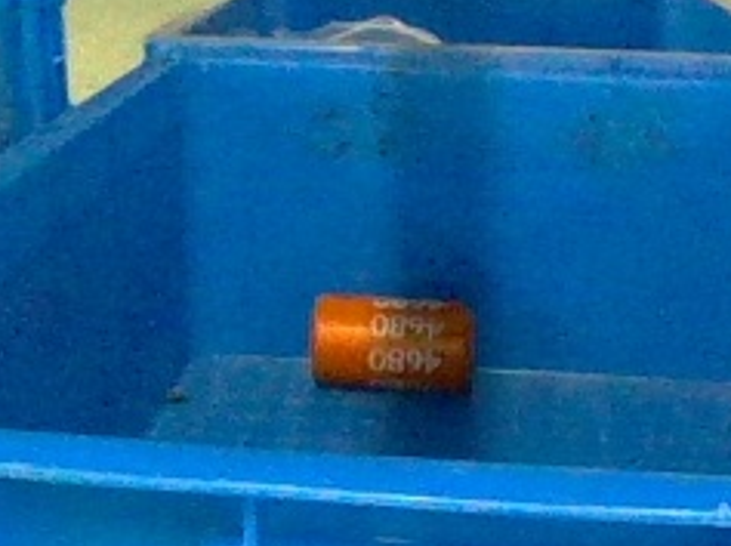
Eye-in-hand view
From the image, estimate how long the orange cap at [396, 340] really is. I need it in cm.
8.0

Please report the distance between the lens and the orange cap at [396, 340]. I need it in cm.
60.2

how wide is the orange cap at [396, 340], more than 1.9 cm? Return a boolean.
True

